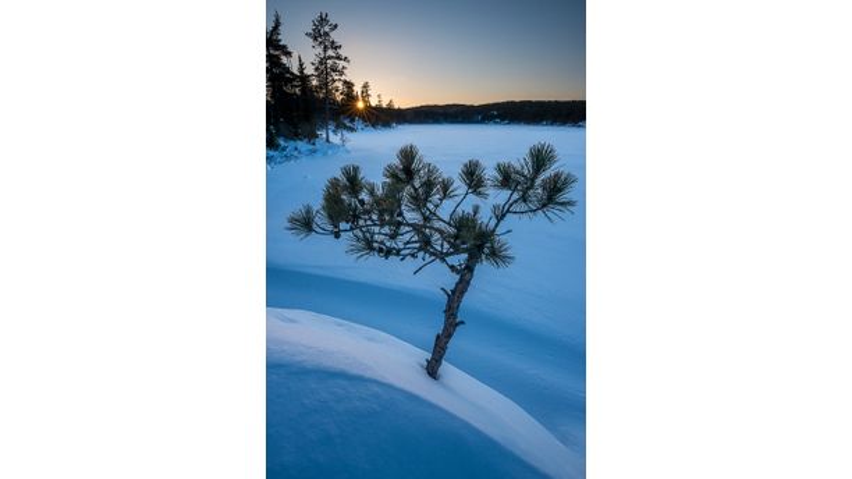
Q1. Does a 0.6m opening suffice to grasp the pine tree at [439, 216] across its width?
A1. No.

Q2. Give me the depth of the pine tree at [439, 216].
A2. 1.42m.

